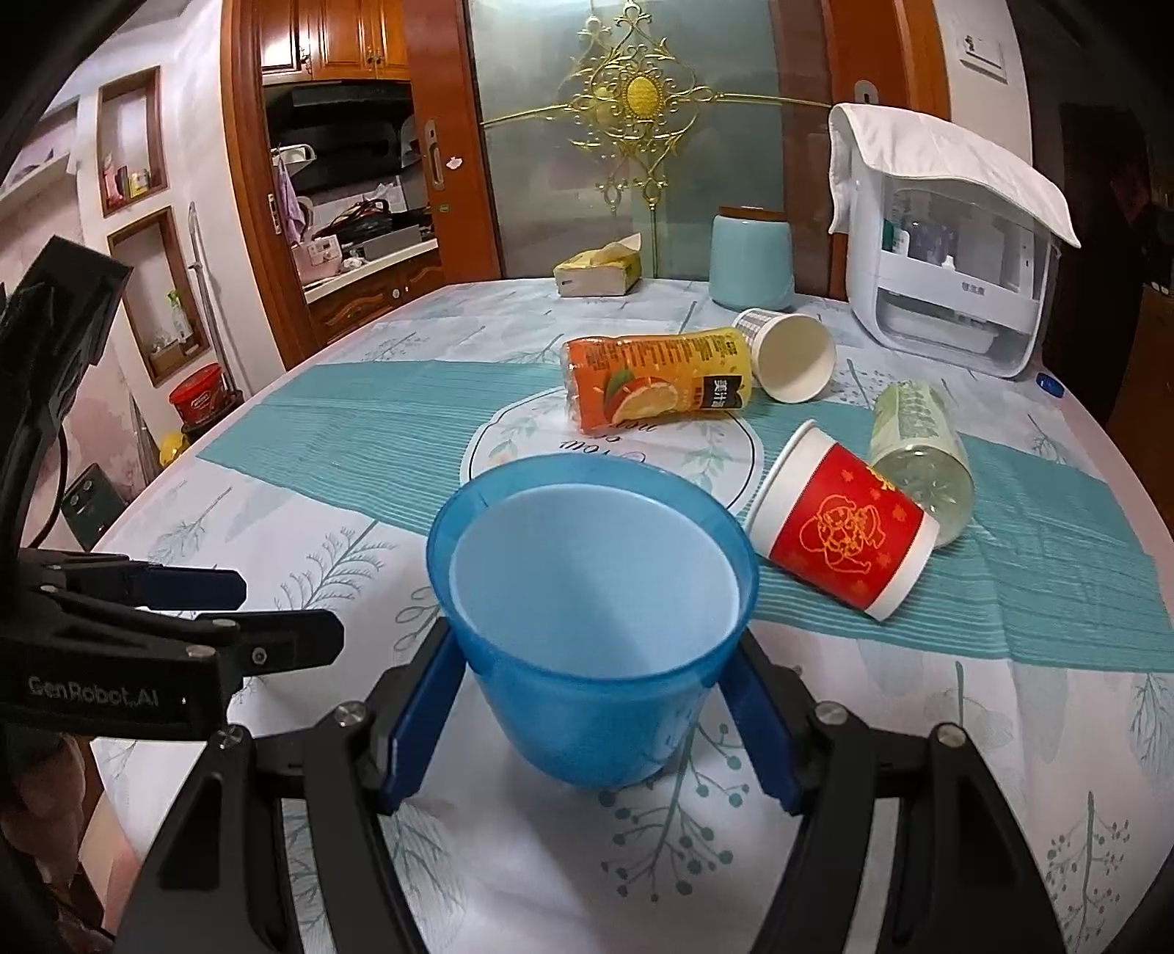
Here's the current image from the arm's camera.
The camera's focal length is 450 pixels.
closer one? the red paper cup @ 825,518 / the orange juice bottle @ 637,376 The red paper cup
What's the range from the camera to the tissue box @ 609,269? 555 mm
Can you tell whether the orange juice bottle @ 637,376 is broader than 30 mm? Yes
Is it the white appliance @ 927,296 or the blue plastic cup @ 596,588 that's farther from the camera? The white appliance
